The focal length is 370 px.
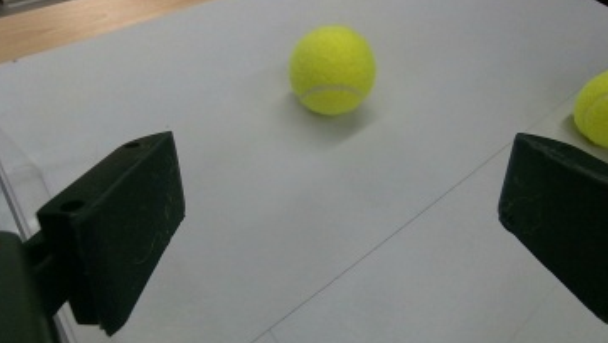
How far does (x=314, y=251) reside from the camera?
231 millimetres

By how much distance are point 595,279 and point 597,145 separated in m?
0.31

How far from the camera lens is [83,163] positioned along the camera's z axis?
0.25m

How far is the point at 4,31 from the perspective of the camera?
36.1 centimetres

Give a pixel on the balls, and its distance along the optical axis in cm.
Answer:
(332, 71), 25.4 cm

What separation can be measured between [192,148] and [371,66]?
143 millimetres

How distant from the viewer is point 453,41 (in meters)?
0.38

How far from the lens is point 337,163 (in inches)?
10.70

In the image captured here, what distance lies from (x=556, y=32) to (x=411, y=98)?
0.23m

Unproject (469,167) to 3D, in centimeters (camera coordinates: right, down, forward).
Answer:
(13.0, -0.3, 28.2)

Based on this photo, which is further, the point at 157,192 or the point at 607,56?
the point at 607,56

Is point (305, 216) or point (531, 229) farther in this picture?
point (305, 216)

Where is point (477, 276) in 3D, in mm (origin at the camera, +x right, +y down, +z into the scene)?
(113, 68, 230)

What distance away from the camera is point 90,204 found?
66 mm

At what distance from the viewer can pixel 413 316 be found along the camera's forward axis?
212mm

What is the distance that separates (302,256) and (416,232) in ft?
0.26

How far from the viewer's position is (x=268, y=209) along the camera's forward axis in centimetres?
24.5

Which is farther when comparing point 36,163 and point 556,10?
point 556,10
